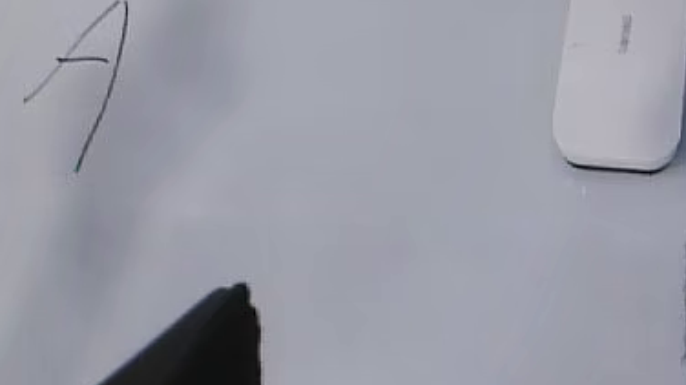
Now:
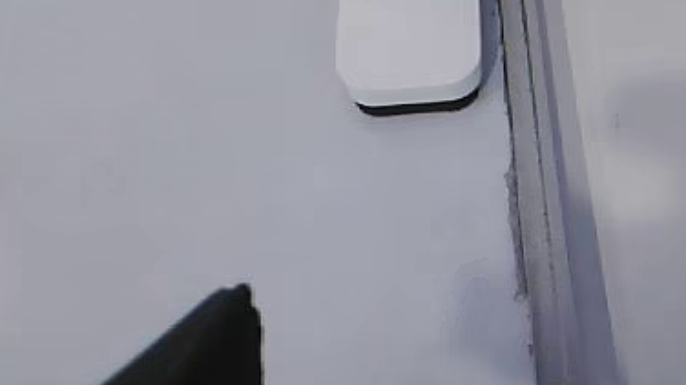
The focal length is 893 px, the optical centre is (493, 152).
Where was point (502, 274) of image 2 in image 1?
[673, 337]
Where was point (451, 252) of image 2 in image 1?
[632, 308]
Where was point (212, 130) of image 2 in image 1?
[444, 159]
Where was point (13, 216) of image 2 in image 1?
[289, 211]
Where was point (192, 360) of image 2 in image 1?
on the gripper
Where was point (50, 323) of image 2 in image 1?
[316, 309]
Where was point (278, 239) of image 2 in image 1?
[492, 269]
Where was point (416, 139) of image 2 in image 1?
[612, 197]
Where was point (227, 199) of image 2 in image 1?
[453, 225]
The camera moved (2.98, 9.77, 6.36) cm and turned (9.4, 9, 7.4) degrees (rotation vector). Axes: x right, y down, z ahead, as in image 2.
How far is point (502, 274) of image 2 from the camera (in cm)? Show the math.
Match in image 1: (673, 337)
Lens distortion: small
With the camera's turn undone = (673, 337) rotated by (-9.4, -9, -7.4) degrees = (568, 474)
Shift in y = 474 - 274 = 200 px
Pixels from centre = 474 - 152 = 322 px
Depth = (focal length * move down - pixels from centre * move ahead) / shift = (893 * 9.77 - 322 * 6.36) / 200 = (8724.61 - 2047.92) / 200 = 6676.69 / 200 = 33.4 cm
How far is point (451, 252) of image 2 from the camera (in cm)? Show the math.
Match in image 1: (632, 308)
Lens distortion: small
With the camera's turn undone = (632, 308) rotated by (-9.4, -9, -7.4) degrees = (523, 450)
Shift in y = 450 - 252 = 198 px
Pixels from centre = 450 - 152 = 298 px
Depth = (focal length * move down - pixels from centre * move ahead) / shift = (893 * 9.77 - 298 * 6.36) / 198 = (8724.61 - 1895.28) / 198 = 6829.33 / 198 = 34.5 cm
